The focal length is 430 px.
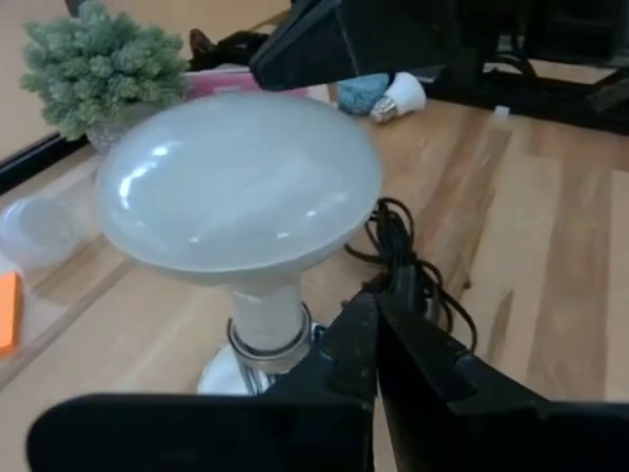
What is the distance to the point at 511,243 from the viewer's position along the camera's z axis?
0.340 m

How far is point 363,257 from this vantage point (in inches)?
13.06

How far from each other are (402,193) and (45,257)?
305mm

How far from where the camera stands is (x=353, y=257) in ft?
1.104

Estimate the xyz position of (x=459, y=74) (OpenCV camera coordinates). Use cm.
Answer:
(17.4, -19.5, 50.6)

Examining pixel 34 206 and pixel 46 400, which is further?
pixel 34 206

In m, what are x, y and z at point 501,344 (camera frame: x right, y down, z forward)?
(0.122, 0.071, 0.272)

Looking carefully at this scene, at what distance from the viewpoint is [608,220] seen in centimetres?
35.2

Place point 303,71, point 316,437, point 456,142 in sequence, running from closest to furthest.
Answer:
point 316,437 < point 303,71 < point 456,142

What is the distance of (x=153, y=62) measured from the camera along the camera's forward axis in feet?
1.260

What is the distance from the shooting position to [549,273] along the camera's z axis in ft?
1.031

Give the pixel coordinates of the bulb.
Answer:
(240, 182)

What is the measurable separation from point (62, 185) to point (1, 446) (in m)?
0.267

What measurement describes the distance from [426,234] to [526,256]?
0.079 meters

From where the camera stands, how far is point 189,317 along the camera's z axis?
0.301 metres

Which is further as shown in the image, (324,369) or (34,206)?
(34,206)

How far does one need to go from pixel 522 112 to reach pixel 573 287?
10.35 inches

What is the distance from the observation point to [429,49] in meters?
0.173
